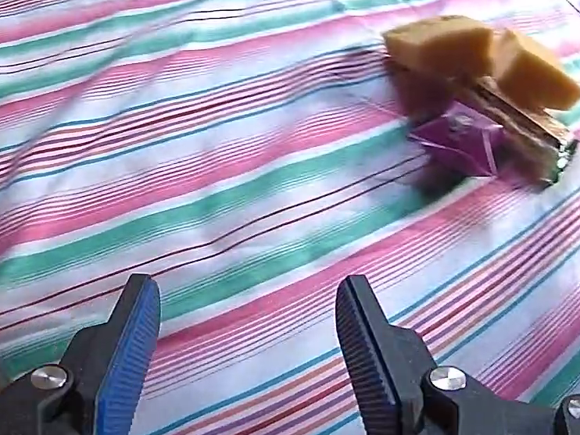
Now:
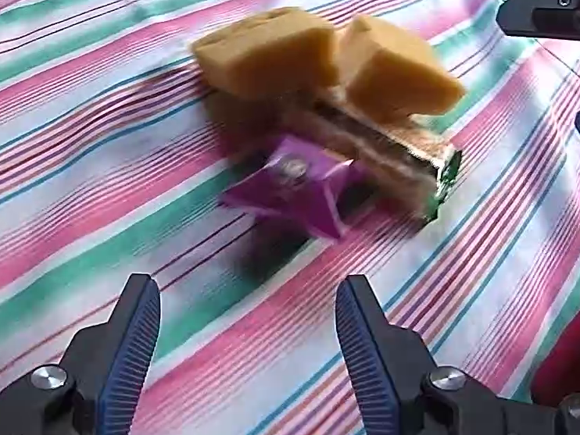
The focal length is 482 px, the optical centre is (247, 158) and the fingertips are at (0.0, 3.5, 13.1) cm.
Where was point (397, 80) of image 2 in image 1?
[535, 77]
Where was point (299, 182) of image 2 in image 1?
[466, 129]
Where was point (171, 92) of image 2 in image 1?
[367, 65]
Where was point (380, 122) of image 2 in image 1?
[520, 106]
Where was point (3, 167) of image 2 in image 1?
[238, 96]
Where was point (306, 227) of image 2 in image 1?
[472, 163]
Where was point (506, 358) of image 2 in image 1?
out of view
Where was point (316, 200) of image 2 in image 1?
[477, 145]
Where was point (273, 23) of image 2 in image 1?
[446, 23]
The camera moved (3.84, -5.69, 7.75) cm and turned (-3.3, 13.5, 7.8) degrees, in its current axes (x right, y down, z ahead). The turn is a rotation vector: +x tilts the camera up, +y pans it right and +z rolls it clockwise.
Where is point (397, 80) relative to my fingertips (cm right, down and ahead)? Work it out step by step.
Same point in image 1: (535, 77)
Lens distortion: too large to triangulate
Depth by eye ~ 26.2 cm
Right of the camera ~ 8.5 cm
Down from the camera ~ -4.5 cm
Offset = (right, down, depth) - fingertips = (8.5, -4.5, 26.2) - (0.0, 3.5, 13.1) = (8.5, -8.0, 13.1) cm
Is that point where the fingertips would close? no
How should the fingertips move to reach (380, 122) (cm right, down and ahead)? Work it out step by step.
Same point in image 1: (520, 106)
Lens distortion: too large to triangulate
Depth by eye ~ 26.3 cm
Right of the camera ~ 7.5 cm
Down from the camera ~ -2.0 cm
Offset = (right, down, depth) - fingertips = (7.5, -2.0, 26.3) - (0.0, 3.5, 13.1) = (7.5, -5.5, 13.2) cm
Is that point where the fingertips would close? no
